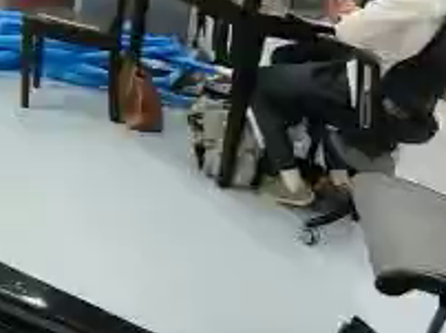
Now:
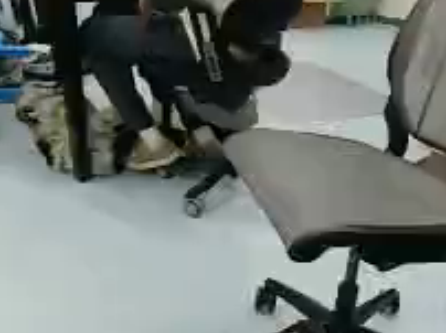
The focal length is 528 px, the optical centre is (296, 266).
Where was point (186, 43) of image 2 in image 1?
[346, 88]
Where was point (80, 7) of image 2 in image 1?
[267, 42]
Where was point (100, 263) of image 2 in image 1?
[213, 259]
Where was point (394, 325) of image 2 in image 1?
out of view
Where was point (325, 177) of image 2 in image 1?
[432, 229]
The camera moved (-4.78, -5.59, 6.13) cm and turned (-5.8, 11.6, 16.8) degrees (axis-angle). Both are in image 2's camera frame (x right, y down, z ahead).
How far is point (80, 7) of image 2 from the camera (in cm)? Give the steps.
In image 1: (267, 42)
Lens distortion: small
With the camera's turn undone = (267, 42) rotated by (5.8, -11.6, -16.8) degrees = (75, 1)
Shift in y = 1 - 7 = -6 px, too small to triangulate
Estimated depth ≈ 194.1 cm
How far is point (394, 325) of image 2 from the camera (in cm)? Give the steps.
In image 1: out of view, so can't triangulate
Estimated depth ≈ 155.8 cm
